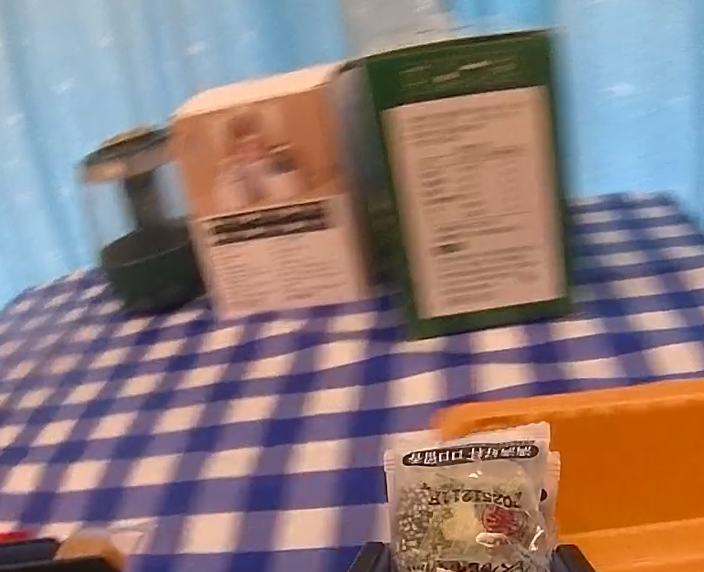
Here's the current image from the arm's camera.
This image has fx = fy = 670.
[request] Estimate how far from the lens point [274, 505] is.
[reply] 36.5 cm.
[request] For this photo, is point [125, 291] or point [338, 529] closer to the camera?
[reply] Point [338, 529].
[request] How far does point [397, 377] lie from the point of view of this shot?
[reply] 45.2 cm.
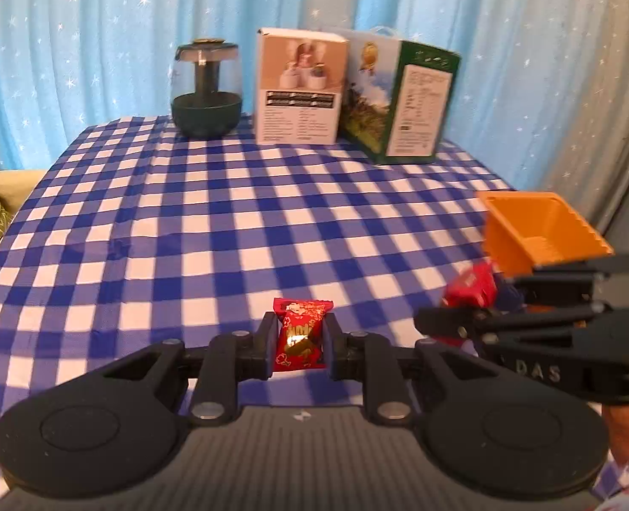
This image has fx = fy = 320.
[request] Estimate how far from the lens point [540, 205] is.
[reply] 37.5 cm.
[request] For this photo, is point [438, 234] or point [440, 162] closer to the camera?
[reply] Point [438, 234].
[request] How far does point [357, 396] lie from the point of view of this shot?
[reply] 21.3 cm.
